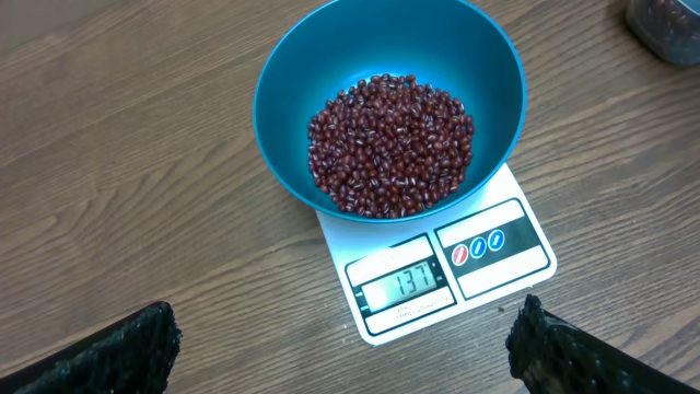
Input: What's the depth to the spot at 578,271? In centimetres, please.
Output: 26.4 cm
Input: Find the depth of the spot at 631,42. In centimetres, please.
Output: 31.7 cm
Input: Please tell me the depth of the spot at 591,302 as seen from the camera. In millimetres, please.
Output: 256 mm
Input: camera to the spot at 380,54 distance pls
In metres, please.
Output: 0.285 m
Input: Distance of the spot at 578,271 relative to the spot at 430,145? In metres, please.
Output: 0.147 m
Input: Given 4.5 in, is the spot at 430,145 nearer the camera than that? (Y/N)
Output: N
